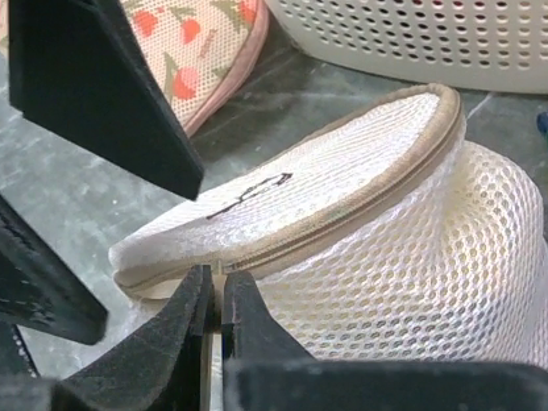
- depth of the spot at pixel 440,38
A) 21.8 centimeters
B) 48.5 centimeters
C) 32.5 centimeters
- C)
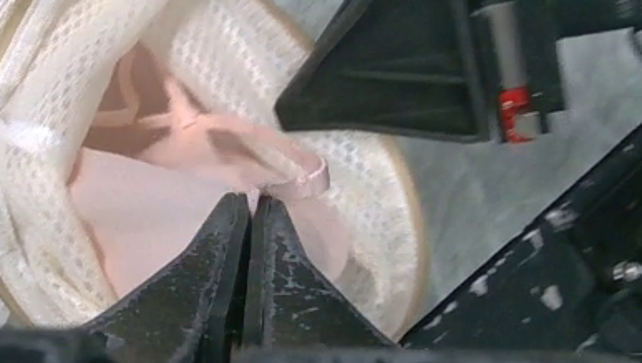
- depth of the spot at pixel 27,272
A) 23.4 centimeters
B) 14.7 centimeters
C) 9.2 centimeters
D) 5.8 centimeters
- A)
